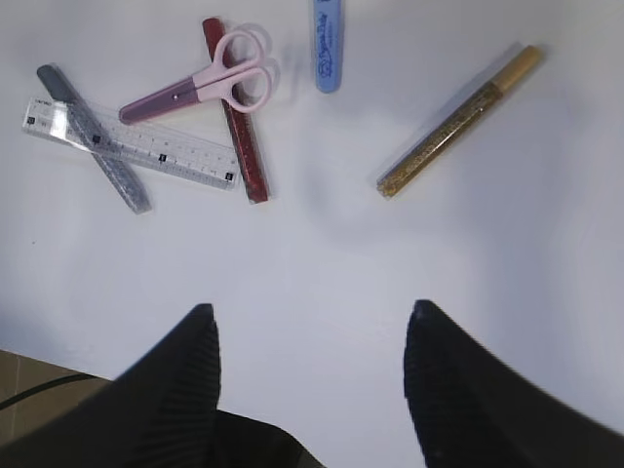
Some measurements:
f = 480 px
Of the spot at pixel (131, 357) and the spot at pixel (409, 86), which one is farther from the camera?
Answer: The spot at pixel (131, 357)
So how far away from us is the spot at pixel (425, 277) in this picture?
Answer: 33.4 cm
Can you measure the spot at pixel (51, 160) to the spot at pixel (131, 357)?
Answer: 16.8 cm
